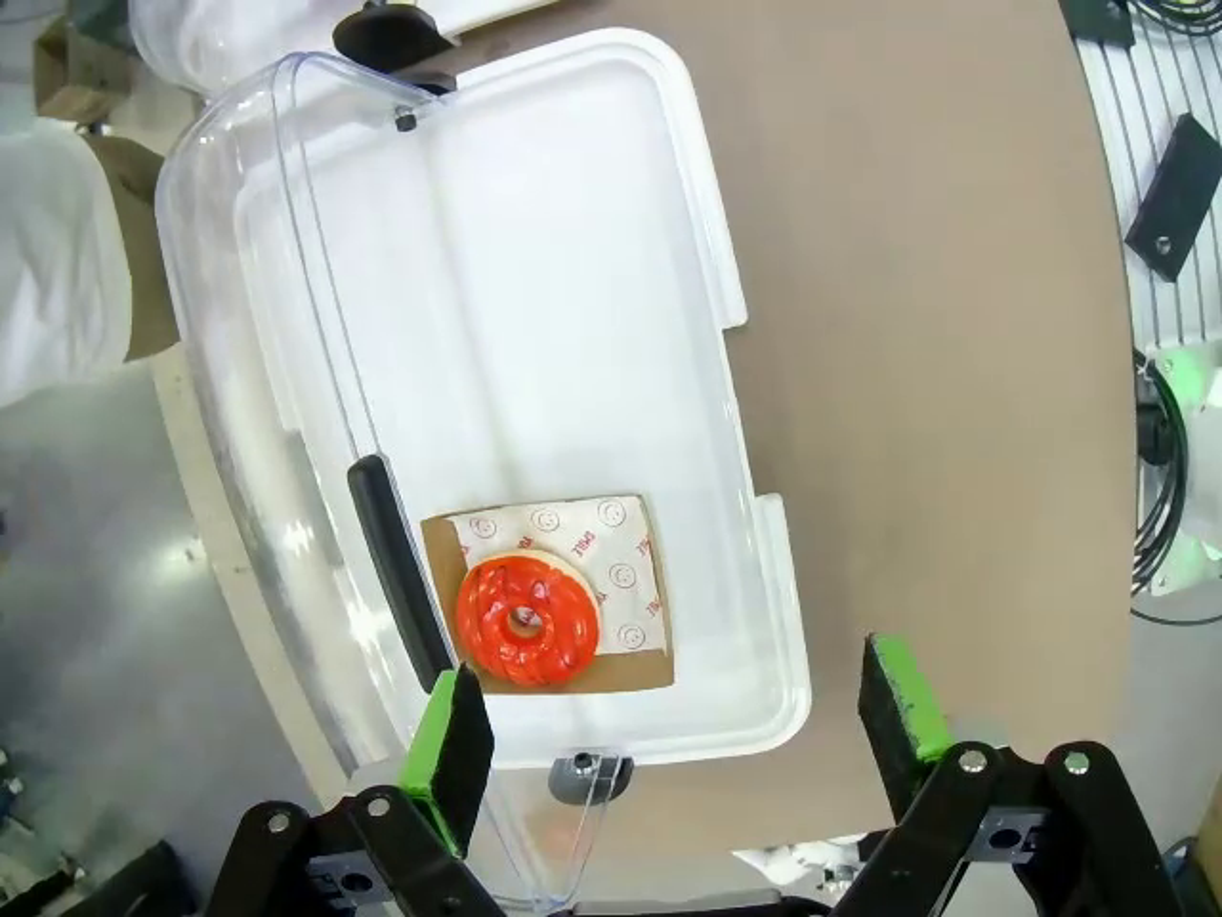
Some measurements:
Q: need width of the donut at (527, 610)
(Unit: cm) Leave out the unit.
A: 8.9
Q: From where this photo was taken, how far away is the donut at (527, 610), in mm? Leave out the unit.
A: 421
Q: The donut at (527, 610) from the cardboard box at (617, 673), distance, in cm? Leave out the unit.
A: 7.5
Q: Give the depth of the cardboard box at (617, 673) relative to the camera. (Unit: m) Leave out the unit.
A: 0.439
